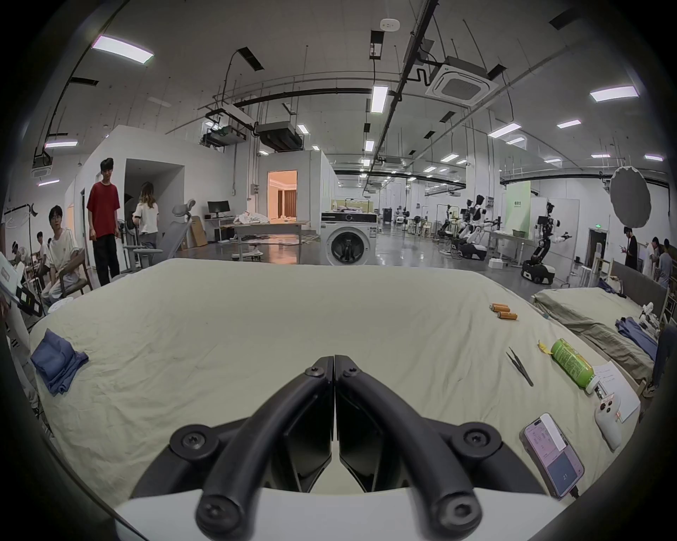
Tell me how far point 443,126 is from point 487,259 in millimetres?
5782

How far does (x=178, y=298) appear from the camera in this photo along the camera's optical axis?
0.567 meters

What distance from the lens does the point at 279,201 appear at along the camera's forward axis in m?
7.112

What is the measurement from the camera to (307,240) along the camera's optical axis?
232.51 inches

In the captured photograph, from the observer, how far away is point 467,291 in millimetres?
703

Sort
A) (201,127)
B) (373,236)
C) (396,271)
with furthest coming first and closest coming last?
(201,127)
(373,236)
(396,271)

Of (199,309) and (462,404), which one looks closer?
(462,404)

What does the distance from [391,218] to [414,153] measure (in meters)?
3.171

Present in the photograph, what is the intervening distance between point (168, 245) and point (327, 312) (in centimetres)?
167.6

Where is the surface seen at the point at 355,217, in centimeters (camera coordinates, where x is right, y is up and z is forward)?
(17.4, 54.9, 200.0)

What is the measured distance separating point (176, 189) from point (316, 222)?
469.7cm

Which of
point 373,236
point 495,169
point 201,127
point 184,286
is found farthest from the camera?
point 495,169

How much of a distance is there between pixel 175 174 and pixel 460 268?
24.276 ft

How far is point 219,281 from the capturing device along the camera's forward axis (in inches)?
29.39

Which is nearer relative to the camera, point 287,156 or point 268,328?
point 268,328

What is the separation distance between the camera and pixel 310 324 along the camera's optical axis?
487 mm

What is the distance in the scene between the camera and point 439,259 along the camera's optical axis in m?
4.033

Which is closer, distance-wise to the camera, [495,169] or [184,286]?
[184,286]

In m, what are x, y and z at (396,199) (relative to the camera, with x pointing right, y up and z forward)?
(2.228, 2.760, 7.251)

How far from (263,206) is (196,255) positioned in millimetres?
3599

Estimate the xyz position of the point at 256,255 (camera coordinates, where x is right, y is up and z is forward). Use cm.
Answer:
(-143.6, 27.4, 333.3)

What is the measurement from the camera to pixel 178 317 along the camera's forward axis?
45.6cm

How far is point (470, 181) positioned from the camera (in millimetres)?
5534
